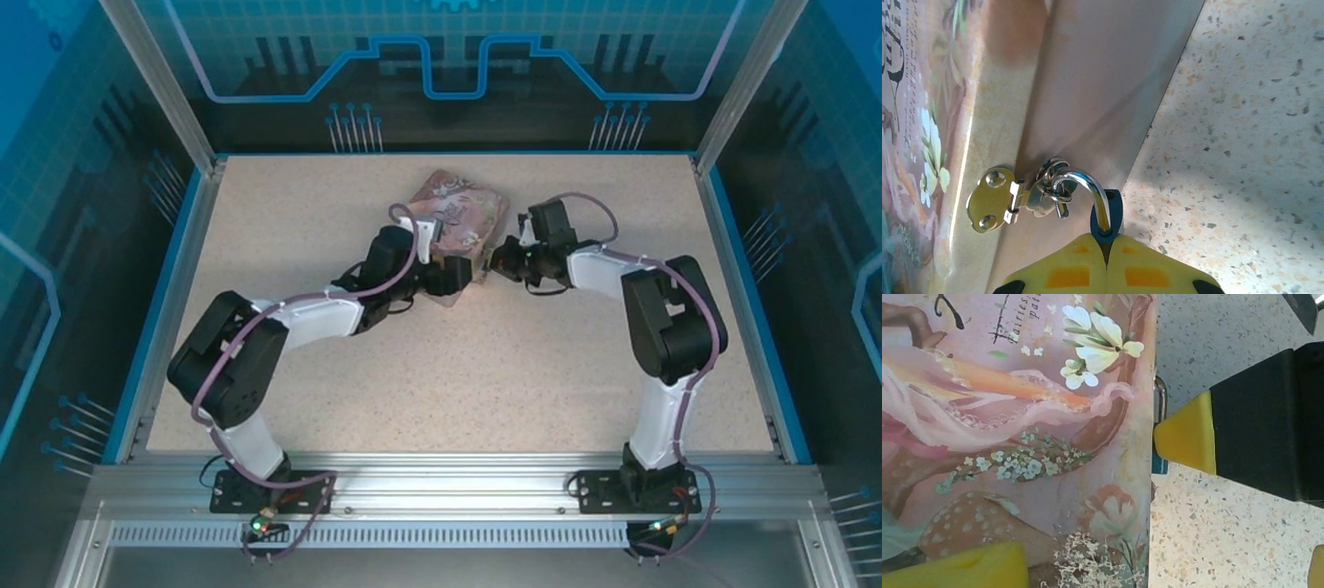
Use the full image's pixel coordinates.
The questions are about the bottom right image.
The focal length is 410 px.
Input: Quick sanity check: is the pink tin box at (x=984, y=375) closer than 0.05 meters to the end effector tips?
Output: no
